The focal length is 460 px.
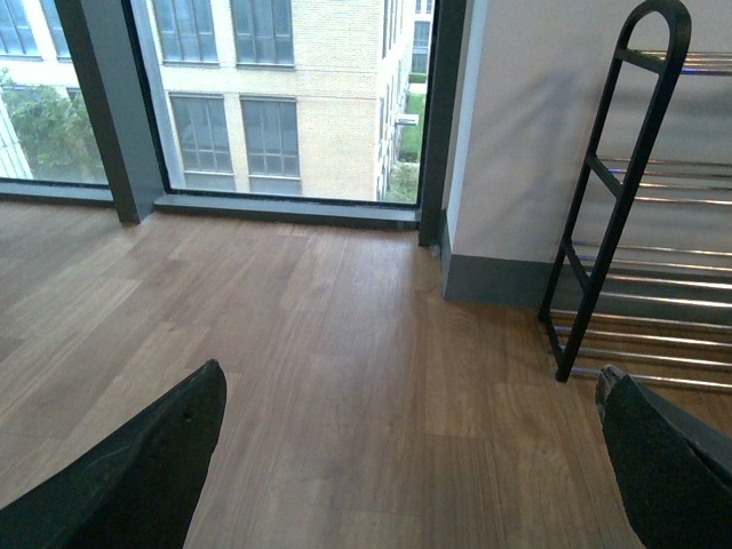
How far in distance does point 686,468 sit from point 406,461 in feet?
2.053

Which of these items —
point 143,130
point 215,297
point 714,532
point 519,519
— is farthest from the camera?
point 143,130

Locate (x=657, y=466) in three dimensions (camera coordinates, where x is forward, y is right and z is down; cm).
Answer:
(7.9, 5.1, 3.2)

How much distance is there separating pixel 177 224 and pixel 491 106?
3.069 ft

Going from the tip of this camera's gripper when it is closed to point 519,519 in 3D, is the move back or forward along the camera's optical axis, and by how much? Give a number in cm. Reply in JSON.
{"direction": "forward", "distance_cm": 48.1}

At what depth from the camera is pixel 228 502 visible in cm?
60.2

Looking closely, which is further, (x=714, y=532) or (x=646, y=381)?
(x=646, y=381)

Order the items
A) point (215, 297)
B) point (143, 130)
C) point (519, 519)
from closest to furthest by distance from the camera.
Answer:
point (519, 519) < point (215, 297) < point (143, 130)

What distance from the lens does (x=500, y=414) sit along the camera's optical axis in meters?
0.724

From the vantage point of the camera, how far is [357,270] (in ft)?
3.620

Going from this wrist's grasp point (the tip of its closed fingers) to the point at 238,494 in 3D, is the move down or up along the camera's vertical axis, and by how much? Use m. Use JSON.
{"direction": "down", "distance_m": 0.268}

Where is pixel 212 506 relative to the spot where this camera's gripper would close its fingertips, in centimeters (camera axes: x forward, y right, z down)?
(49.6, -21.2, 27.7)

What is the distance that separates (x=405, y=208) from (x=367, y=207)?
0.360 feet

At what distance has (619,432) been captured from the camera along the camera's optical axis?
0.089m

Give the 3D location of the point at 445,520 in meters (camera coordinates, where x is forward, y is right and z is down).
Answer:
(0.583, 0.102, 0.309)

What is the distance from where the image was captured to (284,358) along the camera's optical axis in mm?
834

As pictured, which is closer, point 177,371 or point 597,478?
point 597,478

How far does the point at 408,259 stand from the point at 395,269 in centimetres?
6.4

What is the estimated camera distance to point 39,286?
3.395 feet

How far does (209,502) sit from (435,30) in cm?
107.4

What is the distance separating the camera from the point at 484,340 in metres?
0.878

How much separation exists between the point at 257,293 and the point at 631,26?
81.1 cm

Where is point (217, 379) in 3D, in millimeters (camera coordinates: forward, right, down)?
(94, -31, 20)

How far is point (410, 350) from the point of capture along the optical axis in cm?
85.3

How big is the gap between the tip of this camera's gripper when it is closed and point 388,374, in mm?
713

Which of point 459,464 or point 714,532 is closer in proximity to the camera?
point 714,532

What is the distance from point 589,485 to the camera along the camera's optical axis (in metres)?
0.621
